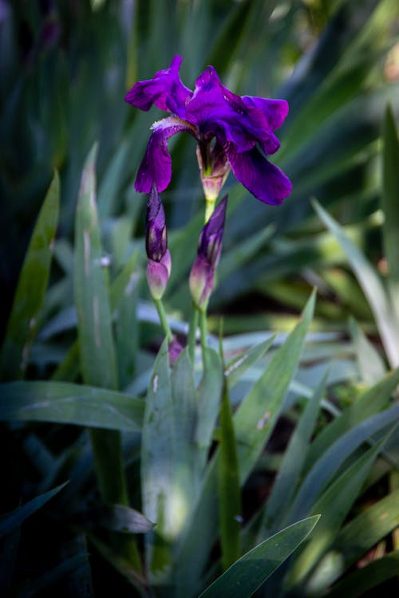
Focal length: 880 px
From this vantage point, how far off is the purple iris flower @ (211, 131)? Use a full sentence.
Along the camera's viewing axis, the purple iris flower @ (211, 131) is 45.2 centimetres out.

From this vantage point, how far off is the drooping purple petal @ (159, 155)? Use a full sentence.
Along the camera's viewing axis, the drooping purple petal @ (159, 155) is 46.0 centimetres out.

From this vantage point, how far off is the unopened bud @ (207, 257)? Use a full sentence.
Along the camera's viewing axis, the unopened bud @ (207, 257) is 48.9 centimetres out.

From this vantage point, how far off is the spot at (26, 324)? Use a full sentence.
Along the camera's viewing axis, the spot at (26, 324) is 63.5 centimetres out.

From this vantage point, how far off is the spot at (182, 371)? Use a full sentence.
Along the camera's viewing axis, the spot at (182, 371) is 51.9 centimetres out.

From this vantage point, how far off is the spot at (213, 362)? Use a full sentence.
Along the camera's viewing axis, the spot at (213, 362) is 52.9 centimetres out.

